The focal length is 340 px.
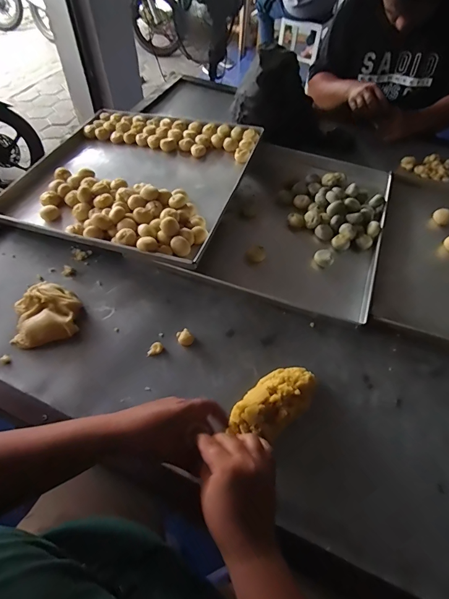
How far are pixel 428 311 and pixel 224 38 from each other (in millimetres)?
1339

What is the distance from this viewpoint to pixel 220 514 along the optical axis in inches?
14.04

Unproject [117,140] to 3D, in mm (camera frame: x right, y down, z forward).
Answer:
(-294, -437, 945)

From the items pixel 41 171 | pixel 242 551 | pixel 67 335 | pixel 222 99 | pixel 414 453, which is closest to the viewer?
pixel 242 551

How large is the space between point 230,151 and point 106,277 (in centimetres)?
47.1

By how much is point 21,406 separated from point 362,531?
0.521 metres

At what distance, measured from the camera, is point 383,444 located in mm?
518

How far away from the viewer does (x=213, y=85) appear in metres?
1.286

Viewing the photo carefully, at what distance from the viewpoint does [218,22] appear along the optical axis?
133.7 centimetres

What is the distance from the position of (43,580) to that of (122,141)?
958 mm

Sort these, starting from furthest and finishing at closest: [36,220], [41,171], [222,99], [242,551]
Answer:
[222,99] → [41,171] → [36,220] → [242,551]

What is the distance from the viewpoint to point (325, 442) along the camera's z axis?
1.687 feet

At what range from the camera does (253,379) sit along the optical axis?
58.2cm

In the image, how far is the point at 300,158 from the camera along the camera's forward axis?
0.909 metres

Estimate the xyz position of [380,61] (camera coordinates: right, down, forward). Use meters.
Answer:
(0.497, -0.757, 1.091)

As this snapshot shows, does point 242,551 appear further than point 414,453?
No

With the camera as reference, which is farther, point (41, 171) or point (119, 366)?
point (41, 171)

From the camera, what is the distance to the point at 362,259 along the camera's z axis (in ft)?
2.442

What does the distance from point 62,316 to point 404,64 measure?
125.1cm

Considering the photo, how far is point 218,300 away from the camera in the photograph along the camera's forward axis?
0.670m

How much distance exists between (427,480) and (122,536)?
415 millimetres

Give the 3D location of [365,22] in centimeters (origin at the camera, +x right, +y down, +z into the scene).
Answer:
(43.4, -85.0, 105.3)

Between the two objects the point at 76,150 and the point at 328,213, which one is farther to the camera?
the point at 76,150
